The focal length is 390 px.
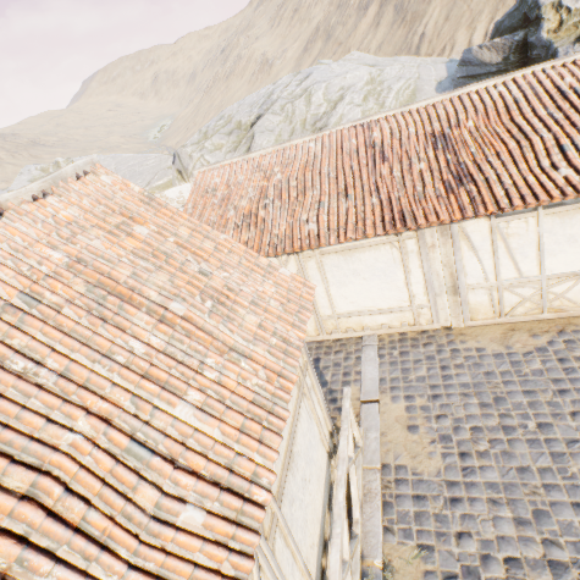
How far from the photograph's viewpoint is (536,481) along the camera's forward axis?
6.25m

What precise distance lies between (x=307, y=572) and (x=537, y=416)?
184 inches

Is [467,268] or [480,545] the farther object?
[467,268]

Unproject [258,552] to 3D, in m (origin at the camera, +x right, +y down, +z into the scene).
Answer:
(-0.30, 2.27, 3.61)

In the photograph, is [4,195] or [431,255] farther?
[431,255]

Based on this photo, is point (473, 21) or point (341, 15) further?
point (341, 15)

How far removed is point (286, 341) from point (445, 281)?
4.91 metres

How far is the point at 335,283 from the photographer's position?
938cm

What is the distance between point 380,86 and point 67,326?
2141 cm

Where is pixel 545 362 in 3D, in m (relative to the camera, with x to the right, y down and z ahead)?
(4.72, 1.29, 7.98)

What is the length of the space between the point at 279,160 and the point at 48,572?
9.58 m

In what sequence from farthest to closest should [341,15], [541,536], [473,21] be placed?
1. [341,15]
2. [473,21]
3. [541,536]

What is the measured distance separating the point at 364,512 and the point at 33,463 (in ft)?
16.6

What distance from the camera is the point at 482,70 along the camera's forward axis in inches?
702

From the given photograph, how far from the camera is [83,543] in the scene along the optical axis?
8.96ft

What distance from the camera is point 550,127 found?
7.69 metres

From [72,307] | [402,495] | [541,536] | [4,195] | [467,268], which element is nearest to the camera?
[72,307]

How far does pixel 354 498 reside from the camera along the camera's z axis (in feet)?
20.7

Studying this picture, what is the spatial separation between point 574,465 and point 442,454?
67.9 inches

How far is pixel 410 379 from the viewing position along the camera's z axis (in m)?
8.47

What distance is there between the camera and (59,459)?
299 cm

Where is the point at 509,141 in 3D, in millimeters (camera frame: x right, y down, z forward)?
(4237, -2943, 7830)

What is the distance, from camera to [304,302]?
6.17 meters
